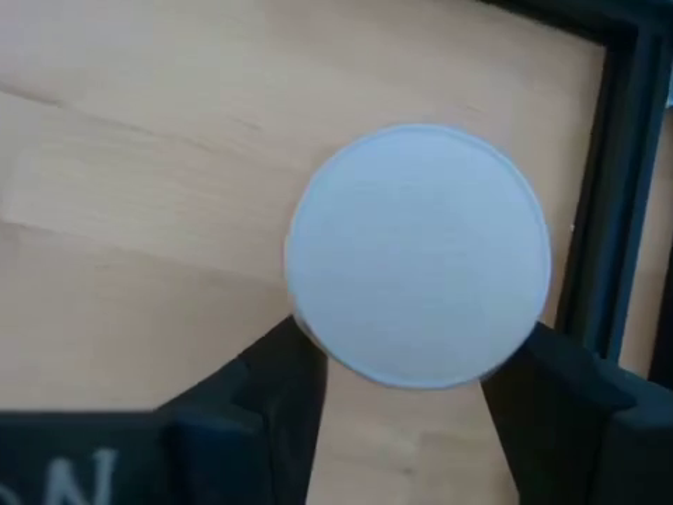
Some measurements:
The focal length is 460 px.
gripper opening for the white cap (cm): 4.4
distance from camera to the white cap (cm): 7.5
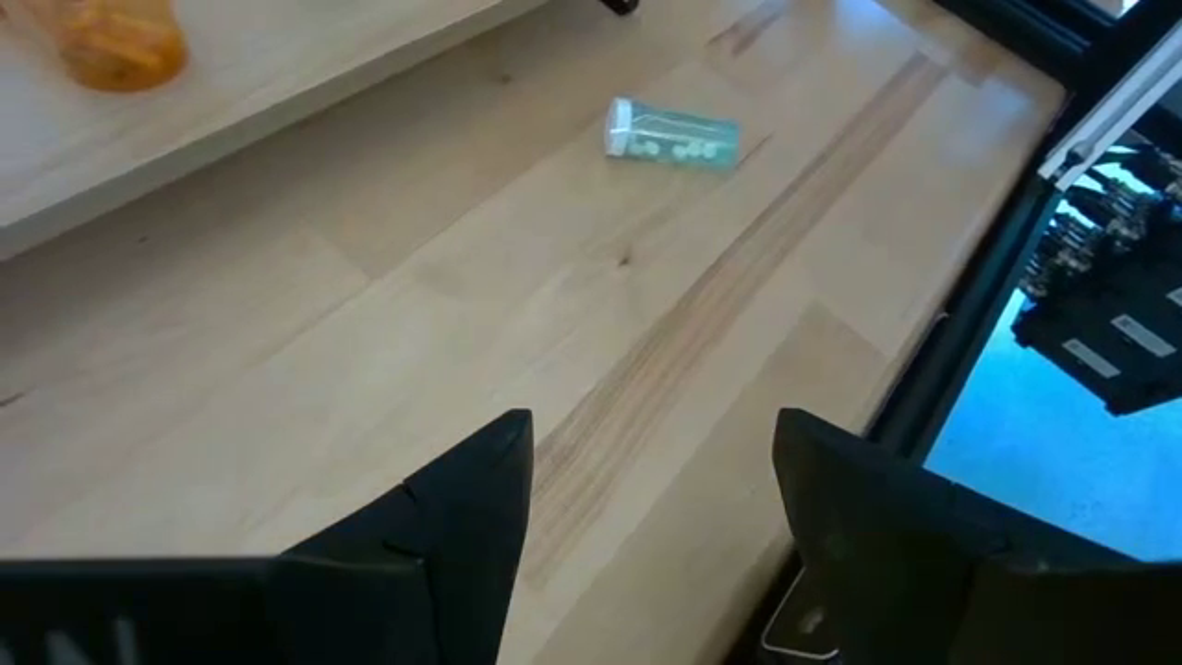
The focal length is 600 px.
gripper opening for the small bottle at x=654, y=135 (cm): 2.3
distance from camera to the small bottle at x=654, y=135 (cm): 29.0
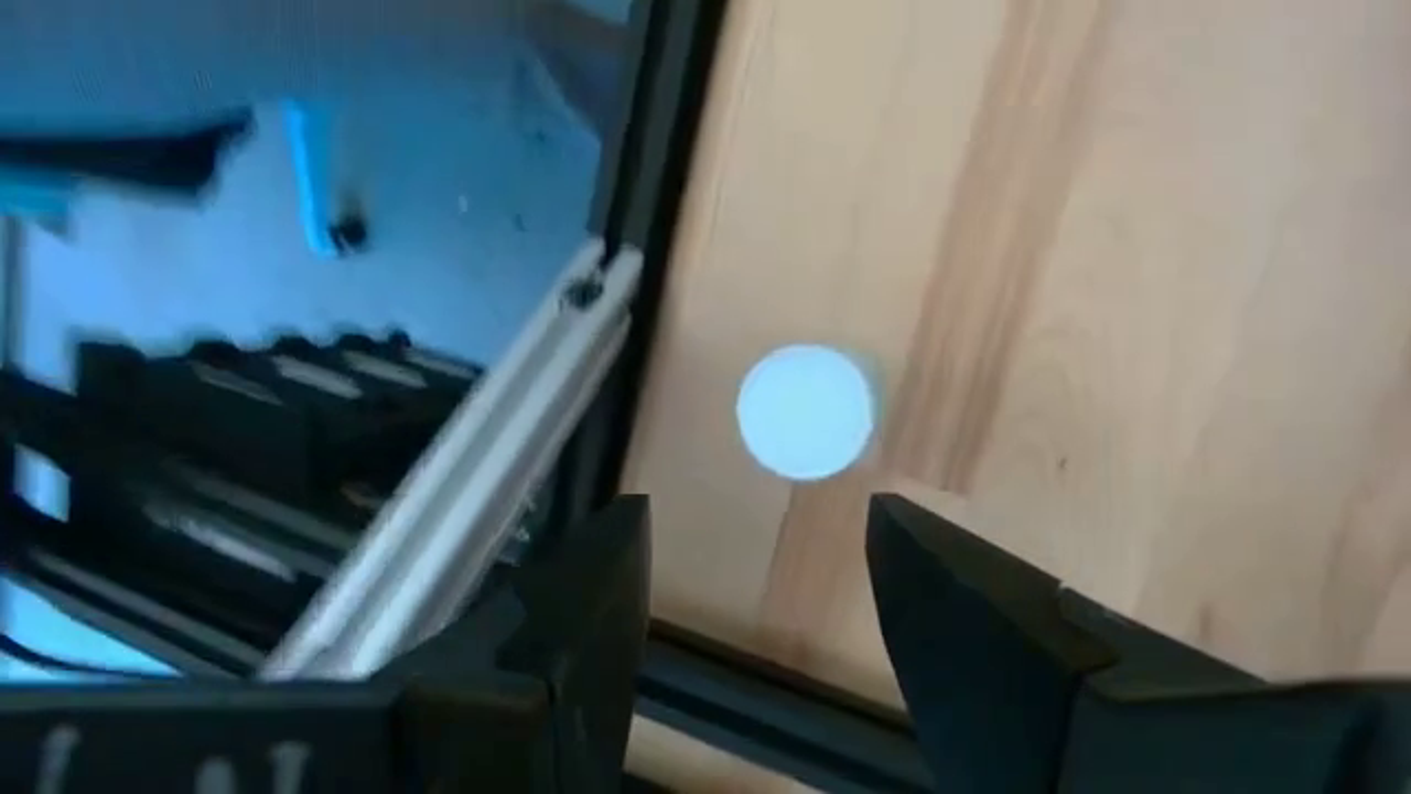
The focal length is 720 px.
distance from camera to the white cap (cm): 13.9
